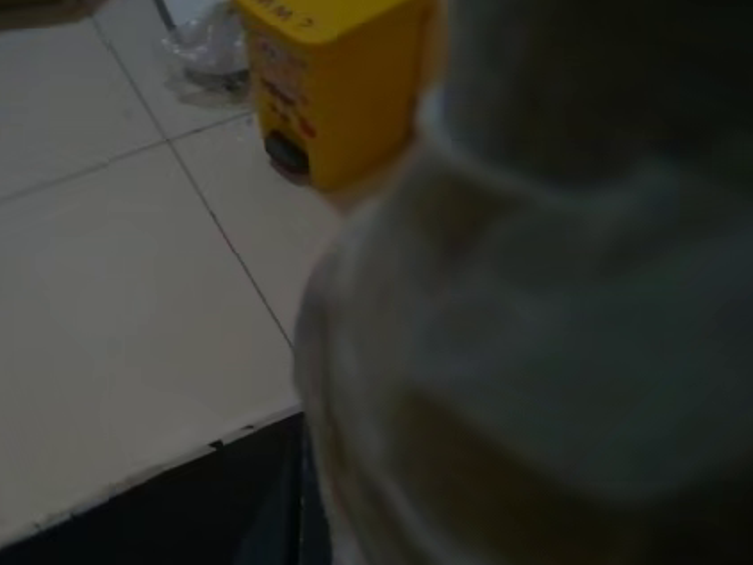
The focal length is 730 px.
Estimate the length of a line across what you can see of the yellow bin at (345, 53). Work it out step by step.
True size ≈ 22.4 cm
Opposite edges: (252, 74), (421, 37)
Size in pixels = √((421 - 252)² + (74 - 37)²) = 173 px
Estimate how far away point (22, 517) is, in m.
0.783
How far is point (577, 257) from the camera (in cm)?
4.7
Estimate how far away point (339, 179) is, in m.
1.021
